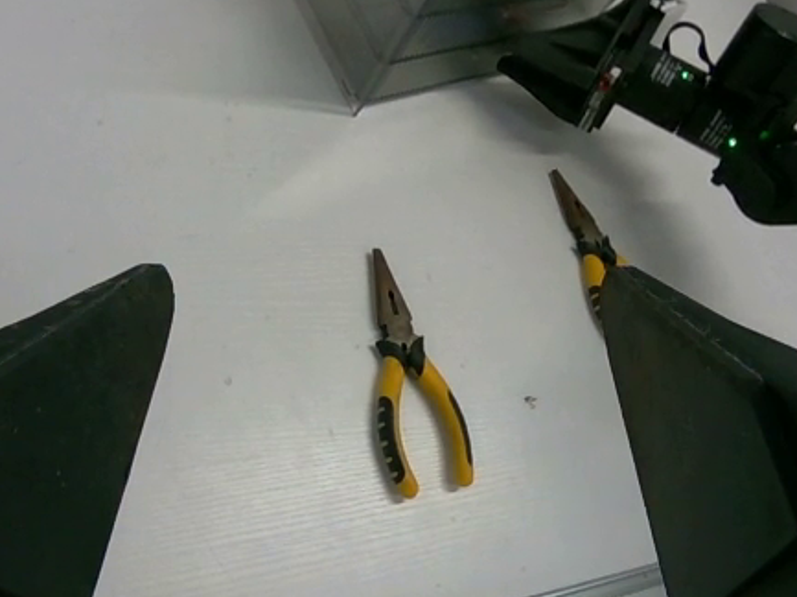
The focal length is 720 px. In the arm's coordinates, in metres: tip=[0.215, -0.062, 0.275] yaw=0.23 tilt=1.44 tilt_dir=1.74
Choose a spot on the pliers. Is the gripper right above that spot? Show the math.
Pliers: at (402, 347)
Where the gripper would land: (183, 493)
Offset right in the image ≈ 0.121 m
Offset up in the image ≈ 0.094 m
Image right, in the arm's axes = (cos(yaw), sin(yaw)) = (cos(0.23), sin(0.23)) = (0.974, 0.228)
Image up, in the arm's axes = (-sin(yaw), cos(yaw)) = (-0.228, 0.974)
Move = offset right * image right + offset up * image up = 0.121 * (0.974, 0.228) + 0.094 * (-0.228, 0.974) = (0.096, 0.119) m
Goal = tip + move = (0.215, -0.062) + (0.096, 0.119) = (0.311, 0.057) m
Distance to move = sqrt(0.096^2 + 0.119^2) = 0.153 m
Lined up (within 0.02 m)? 0.153 >= 0.02, so no
